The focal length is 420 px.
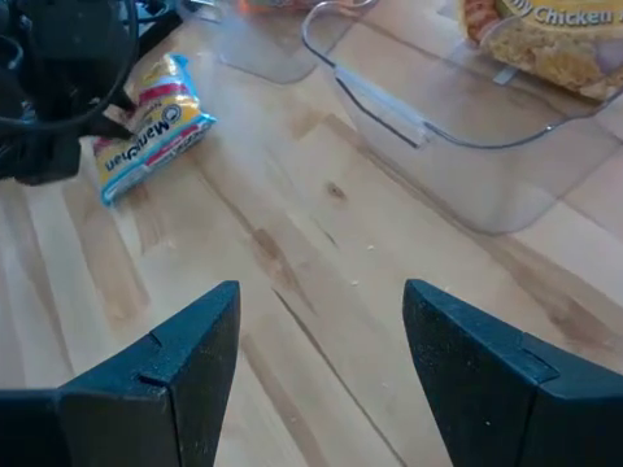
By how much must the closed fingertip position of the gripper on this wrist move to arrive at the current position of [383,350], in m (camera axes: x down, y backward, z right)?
(0.054, -0.152, 0.039)

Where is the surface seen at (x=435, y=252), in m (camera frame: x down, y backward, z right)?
(0.012, -0.280, 0.081)

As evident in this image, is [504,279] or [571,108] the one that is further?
[571,108]

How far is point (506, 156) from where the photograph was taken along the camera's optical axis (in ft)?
0.965

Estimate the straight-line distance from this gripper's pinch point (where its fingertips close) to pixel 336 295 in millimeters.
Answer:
182

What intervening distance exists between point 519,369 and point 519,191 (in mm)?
242

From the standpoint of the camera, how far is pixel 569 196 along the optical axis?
267mm

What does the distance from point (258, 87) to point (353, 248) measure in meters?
0.215

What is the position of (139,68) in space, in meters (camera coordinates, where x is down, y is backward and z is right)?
(-0.212, -0.530, -0.221)

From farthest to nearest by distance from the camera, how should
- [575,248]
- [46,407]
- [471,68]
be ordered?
[471,68], [575,248], [46,407]

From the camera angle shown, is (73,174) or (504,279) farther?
(73,174)

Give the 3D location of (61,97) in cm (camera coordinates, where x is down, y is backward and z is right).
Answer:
(-10.5, -31.7, -19.4)

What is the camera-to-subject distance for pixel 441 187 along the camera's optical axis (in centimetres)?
30.0

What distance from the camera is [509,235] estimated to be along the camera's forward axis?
0.881 ft

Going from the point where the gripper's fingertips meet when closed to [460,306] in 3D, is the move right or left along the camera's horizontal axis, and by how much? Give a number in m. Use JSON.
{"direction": "right", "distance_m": 0.026}

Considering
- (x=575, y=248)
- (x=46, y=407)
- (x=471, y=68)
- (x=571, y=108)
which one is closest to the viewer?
(x=46, y=407)

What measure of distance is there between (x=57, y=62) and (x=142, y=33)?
0.268 m

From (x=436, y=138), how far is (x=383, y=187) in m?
0.055

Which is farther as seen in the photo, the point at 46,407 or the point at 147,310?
the point at 147,310

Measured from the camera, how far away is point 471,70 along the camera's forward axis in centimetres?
33.9

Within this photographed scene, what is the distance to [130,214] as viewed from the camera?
40.3 centimetres

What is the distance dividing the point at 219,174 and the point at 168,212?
6.0cm

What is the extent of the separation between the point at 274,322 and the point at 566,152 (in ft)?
0.736

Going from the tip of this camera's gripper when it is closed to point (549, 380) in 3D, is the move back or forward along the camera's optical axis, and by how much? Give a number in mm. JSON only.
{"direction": "back", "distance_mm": 47}

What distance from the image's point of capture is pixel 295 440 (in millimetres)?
255

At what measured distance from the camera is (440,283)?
10.61 inches

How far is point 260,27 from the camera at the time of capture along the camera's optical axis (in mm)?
471
